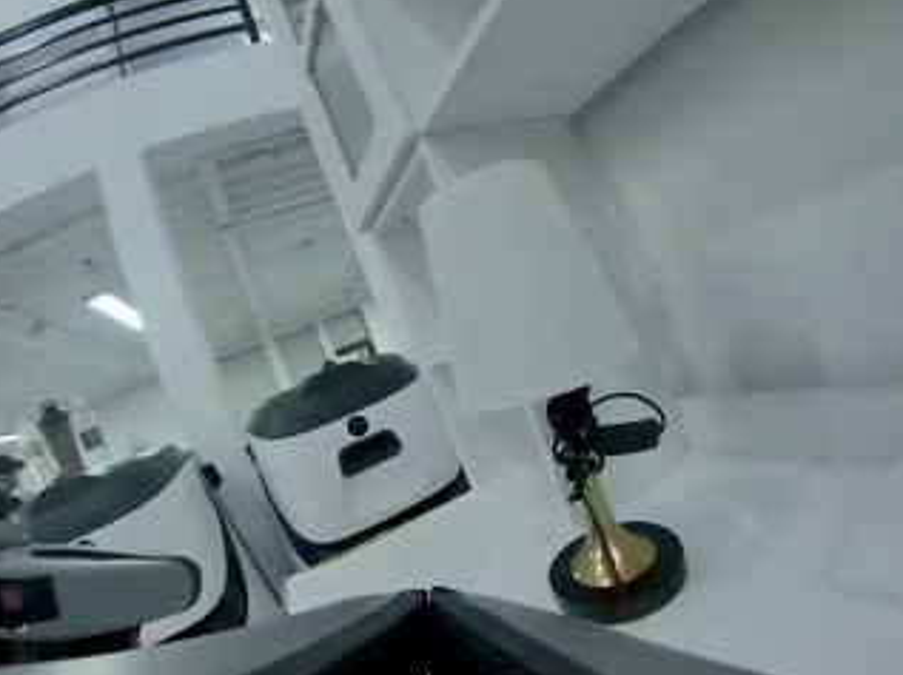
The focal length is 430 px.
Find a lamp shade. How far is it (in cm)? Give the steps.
Pixel: (531, 317)
Endpoints: (482, 172), (555, 394)
Size in the image = √((555 − 482)² + (394 − 172)²) = 234 px
True size ≈ 17.1 cm
Depth = focal length × true size / size in the image = 430 × 17.1 / 234 = 31.4 cm
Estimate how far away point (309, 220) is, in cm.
351.7
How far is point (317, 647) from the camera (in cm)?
7.5
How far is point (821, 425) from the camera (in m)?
0.379
